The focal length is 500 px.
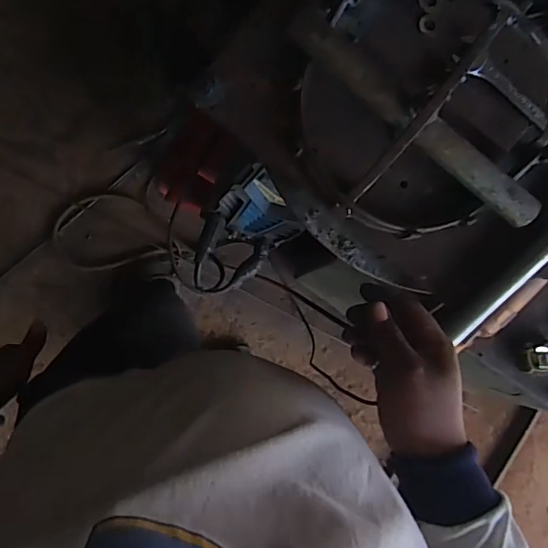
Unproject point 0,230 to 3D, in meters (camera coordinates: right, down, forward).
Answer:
(-0.679, -0.107, 1.209)

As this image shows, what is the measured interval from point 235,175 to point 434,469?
593 millimetres

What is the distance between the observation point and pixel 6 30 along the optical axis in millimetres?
1276

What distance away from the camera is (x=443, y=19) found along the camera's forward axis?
54.4cm

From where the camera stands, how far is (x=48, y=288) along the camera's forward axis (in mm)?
1210

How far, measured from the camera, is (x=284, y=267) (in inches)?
49.83

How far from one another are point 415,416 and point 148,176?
105.4 centimetres

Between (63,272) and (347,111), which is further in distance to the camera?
(63,272)

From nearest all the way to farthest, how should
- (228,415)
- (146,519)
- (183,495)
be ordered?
(146,519) → (183,495) → (228,415)

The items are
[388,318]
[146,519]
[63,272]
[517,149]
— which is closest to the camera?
[146,519]

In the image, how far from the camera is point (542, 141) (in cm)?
49.7

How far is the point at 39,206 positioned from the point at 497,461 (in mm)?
1329

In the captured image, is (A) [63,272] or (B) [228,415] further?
(A) [63,272]

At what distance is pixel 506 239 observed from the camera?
0.526 meters

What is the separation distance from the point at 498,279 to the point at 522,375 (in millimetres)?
381

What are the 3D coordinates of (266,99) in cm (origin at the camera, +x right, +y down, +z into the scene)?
(-0.8, -16.8, 48.5)

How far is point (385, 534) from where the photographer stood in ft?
0.872

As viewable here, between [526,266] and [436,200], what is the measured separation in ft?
0.355

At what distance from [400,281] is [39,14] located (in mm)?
1318

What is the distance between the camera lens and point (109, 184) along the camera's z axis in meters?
1.257

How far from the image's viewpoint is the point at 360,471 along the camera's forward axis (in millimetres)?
303

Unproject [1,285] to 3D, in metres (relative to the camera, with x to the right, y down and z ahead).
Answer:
(-0.670, 0.029, 1.197)
